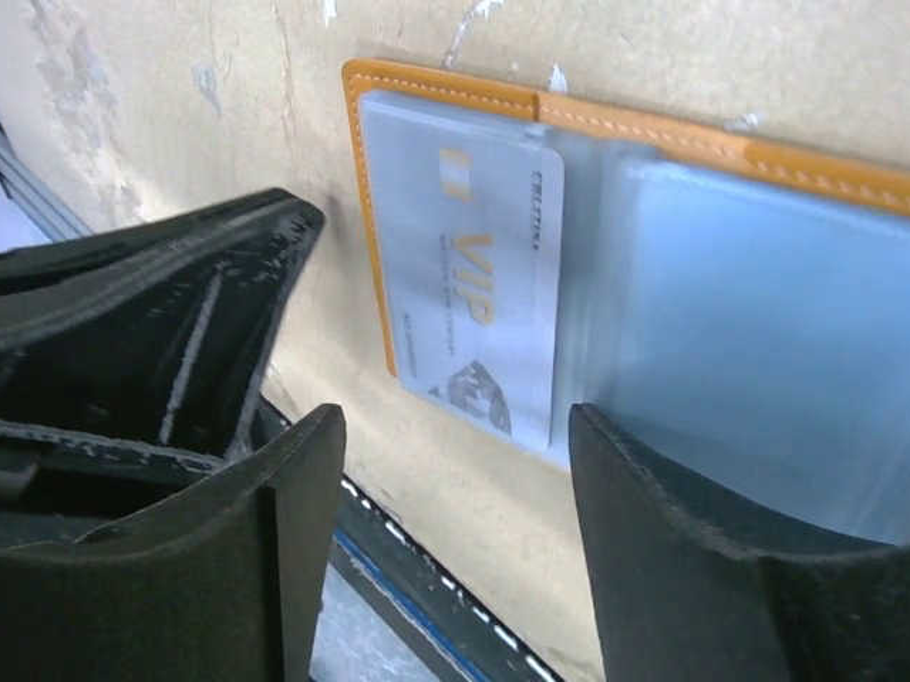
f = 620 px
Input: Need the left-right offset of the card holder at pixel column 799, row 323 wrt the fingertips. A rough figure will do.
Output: Right: 6 centimeters
